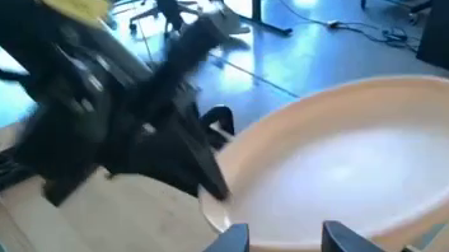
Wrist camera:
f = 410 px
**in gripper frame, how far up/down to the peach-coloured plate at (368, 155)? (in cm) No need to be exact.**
The up/down offset of the peach-coloured plate at (368, 155) from the tool axis, in gripper coordinates, is 4 cm down.

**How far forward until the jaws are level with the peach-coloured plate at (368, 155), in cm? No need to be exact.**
The peach-coloured plate at (368, 155): 17 cm.

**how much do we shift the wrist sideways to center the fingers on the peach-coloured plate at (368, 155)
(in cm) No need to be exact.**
Roughly 7 cm right for the peach-coloured plate at (368, 155).

